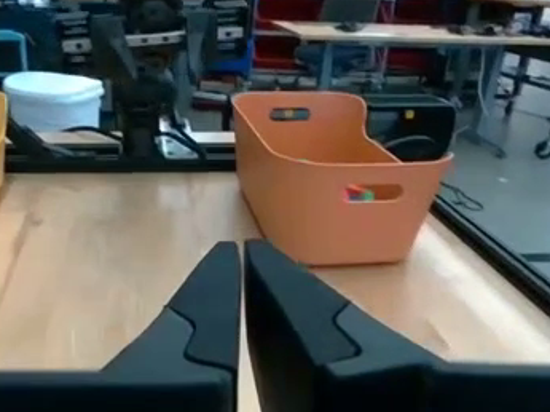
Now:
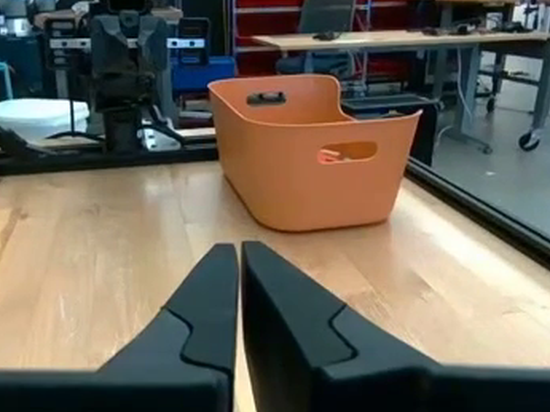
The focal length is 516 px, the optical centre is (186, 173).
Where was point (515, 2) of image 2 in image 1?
[546, 5]
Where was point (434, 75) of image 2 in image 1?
[454, 73]
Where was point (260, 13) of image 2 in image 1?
out of view
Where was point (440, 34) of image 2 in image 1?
[465, 33]
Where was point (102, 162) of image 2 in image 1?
[118, 166]
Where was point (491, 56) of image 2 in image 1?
[515, 58]
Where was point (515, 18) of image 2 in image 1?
[544, 21]
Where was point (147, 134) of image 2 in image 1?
[165, 141]
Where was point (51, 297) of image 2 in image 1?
[62, 322]
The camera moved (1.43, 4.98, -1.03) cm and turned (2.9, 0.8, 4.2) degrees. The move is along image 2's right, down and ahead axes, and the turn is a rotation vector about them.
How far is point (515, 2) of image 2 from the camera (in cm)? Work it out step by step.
In image 1: (546, 5)
Lens distortion: small
Corrected for the turn = (546, 5) rotated by (-2.9, -0.8, -4.2) degrees = (518, 10)
Parallax in y = 10 - 2 = 8 px, too small to triangulate
Estimated depth ~ 336.8 cm
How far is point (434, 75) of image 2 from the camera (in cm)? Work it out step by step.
In image 1: (454, 73)
Lens distortion: small
Corrected for the turn = (454, 73) rotated by (-2.9, -0.8, -4.2) degrees = (436, 82)
Parallax in y = 82 - 75 = 7 px, too small to triangulate
Estimated depth ~ 369.7 cm
